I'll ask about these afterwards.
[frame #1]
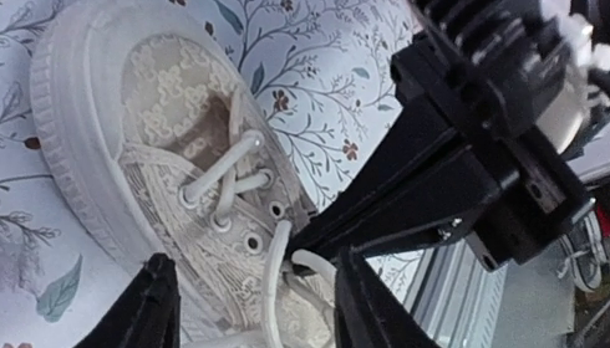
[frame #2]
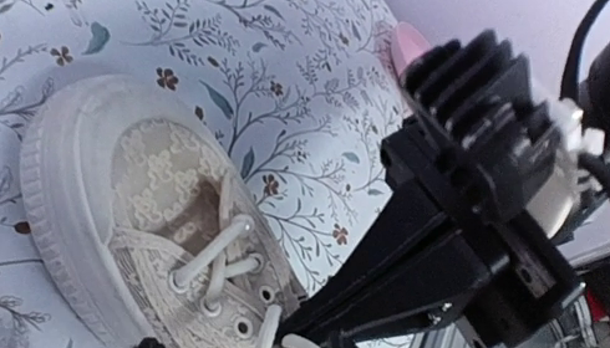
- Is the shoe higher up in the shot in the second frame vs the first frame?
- no
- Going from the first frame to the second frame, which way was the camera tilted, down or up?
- up
